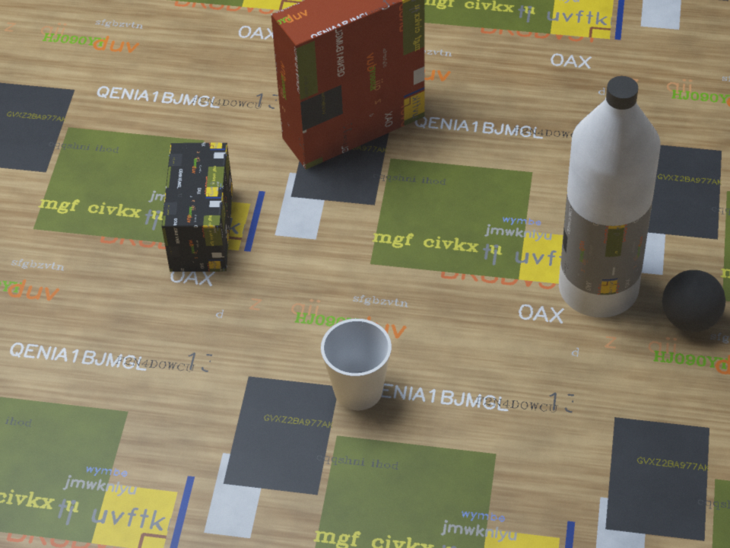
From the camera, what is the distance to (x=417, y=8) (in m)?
2.011

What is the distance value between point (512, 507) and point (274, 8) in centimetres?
77.3

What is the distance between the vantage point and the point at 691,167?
2.095 meters

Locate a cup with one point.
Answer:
[357, 356]

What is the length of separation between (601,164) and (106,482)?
0.594 m

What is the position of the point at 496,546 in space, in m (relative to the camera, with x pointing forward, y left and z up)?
(1.794, -0.130, -0.269)

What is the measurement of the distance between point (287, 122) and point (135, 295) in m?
0.274

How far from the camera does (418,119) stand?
2.151 meters

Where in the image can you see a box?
(347, 72)

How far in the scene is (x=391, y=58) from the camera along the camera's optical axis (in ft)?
6.716

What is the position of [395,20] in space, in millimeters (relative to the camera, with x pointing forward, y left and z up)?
(2007, -34, 280)

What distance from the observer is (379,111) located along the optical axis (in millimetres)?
2103

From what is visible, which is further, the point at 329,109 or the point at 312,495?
the point at 329,109

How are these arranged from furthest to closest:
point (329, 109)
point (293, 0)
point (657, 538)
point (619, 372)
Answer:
point (293, 0) → point (329, 109) → point (619, 372) → point (657, 538)

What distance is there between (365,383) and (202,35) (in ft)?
1.995

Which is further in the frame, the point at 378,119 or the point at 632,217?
the point at 378,119

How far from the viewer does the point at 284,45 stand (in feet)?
6.510

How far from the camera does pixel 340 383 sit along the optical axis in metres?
1.854

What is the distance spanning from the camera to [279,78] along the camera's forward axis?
2.051 m
